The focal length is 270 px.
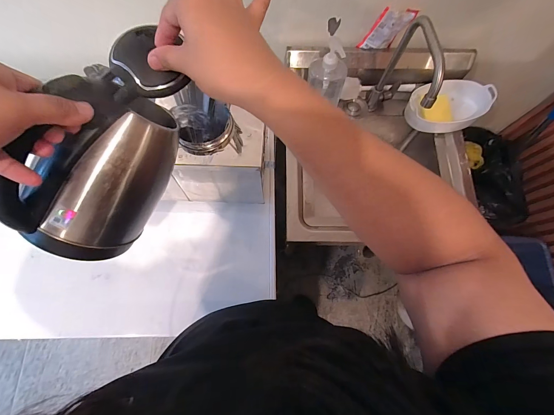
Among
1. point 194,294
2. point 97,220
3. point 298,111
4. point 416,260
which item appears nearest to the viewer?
point 298,111

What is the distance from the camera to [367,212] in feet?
0.820

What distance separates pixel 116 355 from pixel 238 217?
47.29 inches

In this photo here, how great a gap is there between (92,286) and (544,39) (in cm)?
130.6

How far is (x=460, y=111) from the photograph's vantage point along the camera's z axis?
77.2 cm

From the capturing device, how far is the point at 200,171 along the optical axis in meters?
0.497

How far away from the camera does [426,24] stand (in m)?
0.501

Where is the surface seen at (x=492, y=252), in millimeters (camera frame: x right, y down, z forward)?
(186, 39, 235)

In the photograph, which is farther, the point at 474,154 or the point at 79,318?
the point at 474,154

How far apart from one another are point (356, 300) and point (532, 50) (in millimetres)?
1137

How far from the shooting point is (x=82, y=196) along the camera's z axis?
13.55 inches

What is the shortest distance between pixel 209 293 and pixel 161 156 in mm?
351

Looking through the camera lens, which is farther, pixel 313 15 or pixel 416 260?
pixel 313 15

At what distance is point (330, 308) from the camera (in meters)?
1.359

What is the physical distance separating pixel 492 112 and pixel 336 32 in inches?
31.73

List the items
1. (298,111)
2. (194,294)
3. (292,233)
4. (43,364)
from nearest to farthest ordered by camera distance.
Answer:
(298,111), (194,294), (292,233), (43,364)

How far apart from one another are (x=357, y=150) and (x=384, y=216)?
6.4 centimetres

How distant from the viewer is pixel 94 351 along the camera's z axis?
132.0 cm

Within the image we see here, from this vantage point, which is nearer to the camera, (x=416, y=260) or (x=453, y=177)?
(x=416, y=260)

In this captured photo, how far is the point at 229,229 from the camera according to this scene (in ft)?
2.071

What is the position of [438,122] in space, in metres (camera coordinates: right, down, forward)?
(0.439, -0.231, 0.741)

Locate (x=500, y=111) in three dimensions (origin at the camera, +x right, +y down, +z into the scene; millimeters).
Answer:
(859, -370, 1043)

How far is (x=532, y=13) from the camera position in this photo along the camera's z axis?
74.1 cm
